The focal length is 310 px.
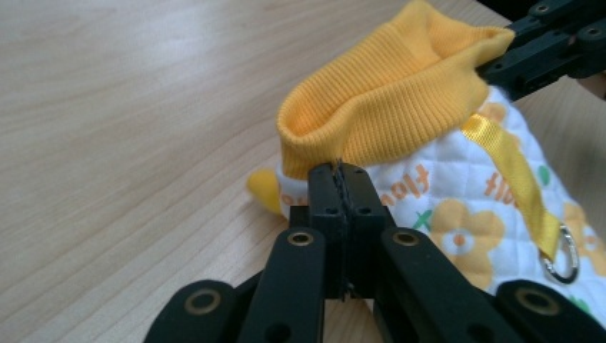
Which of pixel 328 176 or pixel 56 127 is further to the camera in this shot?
pixel 56 127

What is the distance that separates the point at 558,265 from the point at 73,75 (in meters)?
0.253

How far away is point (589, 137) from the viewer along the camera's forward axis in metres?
0.280

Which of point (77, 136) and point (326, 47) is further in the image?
point (326, 47)

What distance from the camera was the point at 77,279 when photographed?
5.13 inches

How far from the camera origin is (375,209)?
7.8 cm

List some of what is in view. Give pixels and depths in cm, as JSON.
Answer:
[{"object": "collar", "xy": [386, 107], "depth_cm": 9.8}]

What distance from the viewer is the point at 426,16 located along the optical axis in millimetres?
119

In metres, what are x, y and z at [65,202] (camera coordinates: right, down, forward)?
(-0.113, 0.014, 0.146)

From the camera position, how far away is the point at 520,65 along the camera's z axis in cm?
12.5

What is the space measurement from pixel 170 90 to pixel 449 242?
184 mm

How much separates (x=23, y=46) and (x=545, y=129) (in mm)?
399

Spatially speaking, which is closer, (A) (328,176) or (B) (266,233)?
(A) (328,176)

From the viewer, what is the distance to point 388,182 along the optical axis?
0.323ft

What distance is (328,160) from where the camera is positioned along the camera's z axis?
102 millimetres

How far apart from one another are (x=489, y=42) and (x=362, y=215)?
0.096m

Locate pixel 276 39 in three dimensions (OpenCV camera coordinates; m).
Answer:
(-0.022, -0.110, 0.257)

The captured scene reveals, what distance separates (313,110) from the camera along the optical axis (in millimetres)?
103
